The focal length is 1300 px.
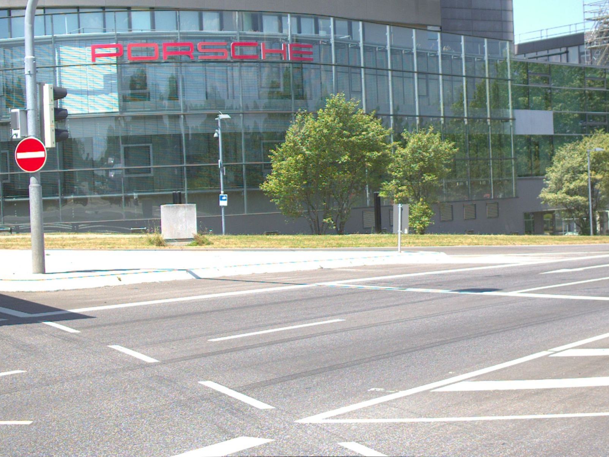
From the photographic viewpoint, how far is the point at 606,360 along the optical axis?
13.0m

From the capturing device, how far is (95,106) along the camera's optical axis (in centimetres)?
5466

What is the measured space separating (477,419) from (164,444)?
242 cm

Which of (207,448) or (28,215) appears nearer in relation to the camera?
(207,448)

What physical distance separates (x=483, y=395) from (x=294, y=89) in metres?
47.5

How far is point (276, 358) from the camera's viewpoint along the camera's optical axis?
13.1 metres

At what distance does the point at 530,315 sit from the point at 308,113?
34.1 metres

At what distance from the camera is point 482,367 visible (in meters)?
12.4

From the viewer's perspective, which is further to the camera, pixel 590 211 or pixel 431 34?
pixel 431 34

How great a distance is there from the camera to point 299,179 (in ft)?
167

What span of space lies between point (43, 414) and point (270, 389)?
6.89 feet

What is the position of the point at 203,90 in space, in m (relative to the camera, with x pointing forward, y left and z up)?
(55.64, 4.30, 5.86)

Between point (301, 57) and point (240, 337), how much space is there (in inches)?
1673

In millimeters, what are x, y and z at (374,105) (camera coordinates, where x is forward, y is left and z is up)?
(51470, -2779, 4829)

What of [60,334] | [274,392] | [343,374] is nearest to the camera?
[274,392]

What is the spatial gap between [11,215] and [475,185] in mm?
25633

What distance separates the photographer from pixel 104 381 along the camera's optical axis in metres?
11.4

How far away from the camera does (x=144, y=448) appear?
27.8 ft

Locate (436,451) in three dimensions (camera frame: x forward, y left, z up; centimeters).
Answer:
(825, -84, -140)

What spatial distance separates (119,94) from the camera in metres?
54.6

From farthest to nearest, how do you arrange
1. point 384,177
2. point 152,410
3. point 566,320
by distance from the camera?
point 384,177, point 566,320, point 152,410

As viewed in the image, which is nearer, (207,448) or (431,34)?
(207,448)

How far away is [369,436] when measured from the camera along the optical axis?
345 inches
